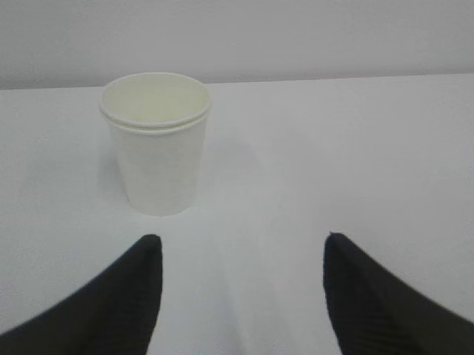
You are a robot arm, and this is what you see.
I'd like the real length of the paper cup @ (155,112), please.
Approximately 0.103 m.

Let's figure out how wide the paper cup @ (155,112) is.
The paper cup @ (155,112): about 0.061 m.

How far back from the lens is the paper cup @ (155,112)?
I'd estimate 0.266 m.

